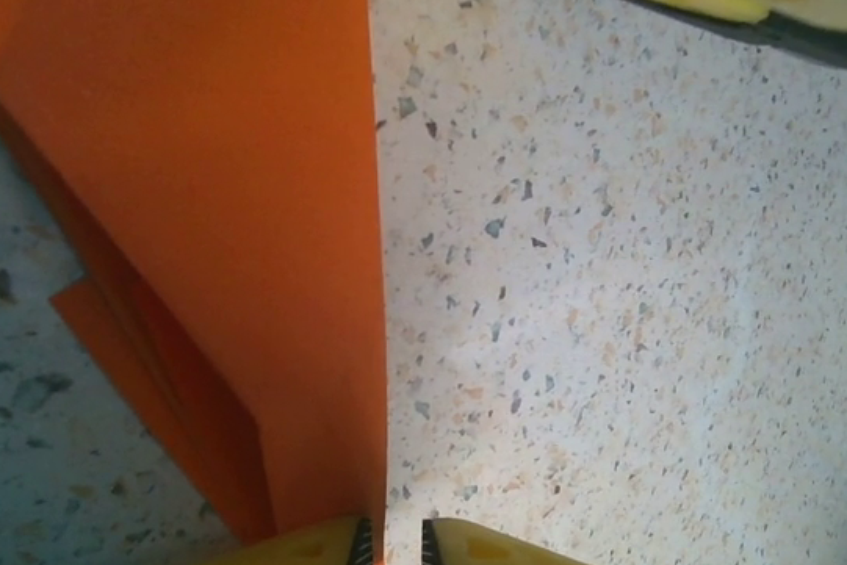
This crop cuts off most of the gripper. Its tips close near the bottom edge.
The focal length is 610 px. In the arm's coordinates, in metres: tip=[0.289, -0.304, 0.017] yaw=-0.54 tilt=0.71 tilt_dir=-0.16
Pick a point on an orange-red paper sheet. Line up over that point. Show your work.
Orange-red paper sheet: at (179, 91)
Spot straight below the gripper: (373, 529)
Gap right in the picture: about -0.026 m
Gap up in the picture: about 0.063 m
Picture right, in the arm's axes = (cos(yaw), sin(yaw)) = (cos(-0.54), sin(-0.54)) = (0.858, -0.514)
Picture up, in the arm's axes = (-sin(yaw), cos(yaw)) = (0.514, 0.858)
Move = gap right * picture right + gap up * picture up = -0.026 * (0.858, -0.514) + 0.063 * (0.514, 0.858) = (0.010, 0.067) m
New position = tip + move = (0.289, -0.304) + (0.010, 0.067) = (0.299, -0.237) m
Length of the move = sqrt(0.010^2 + 0.067^2) = 0.068 m
Lined up already (within 0.02 m)? 0.068 >= 0.02, so no
